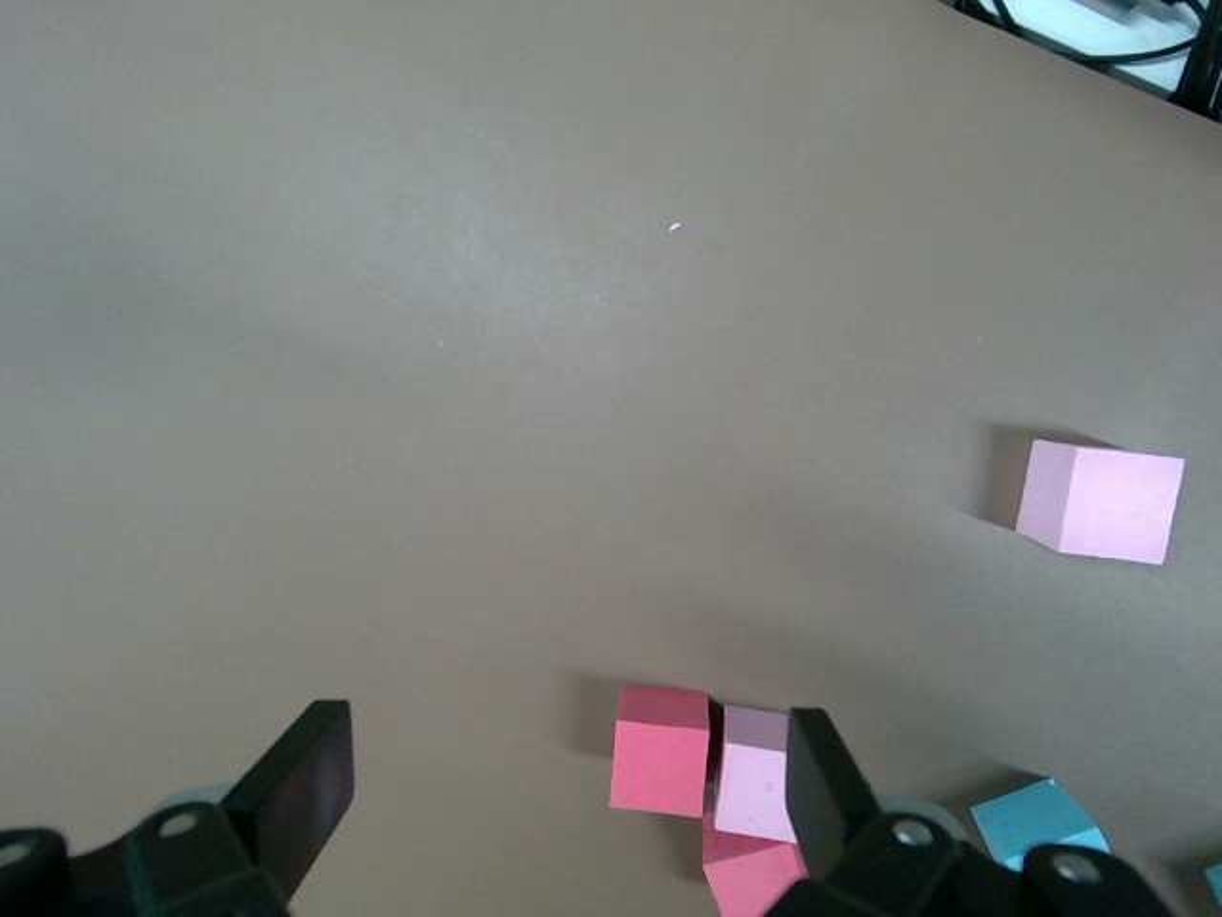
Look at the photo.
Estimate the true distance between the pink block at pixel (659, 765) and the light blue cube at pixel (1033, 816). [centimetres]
approx 24.7 cm
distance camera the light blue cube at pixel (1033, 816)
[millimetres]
Its depth is about 478 mm.
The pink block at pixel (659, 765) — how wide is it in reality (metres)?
About 0.058 m across.
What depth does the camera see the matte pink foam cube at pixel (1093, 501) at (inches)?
16.8 in or so.
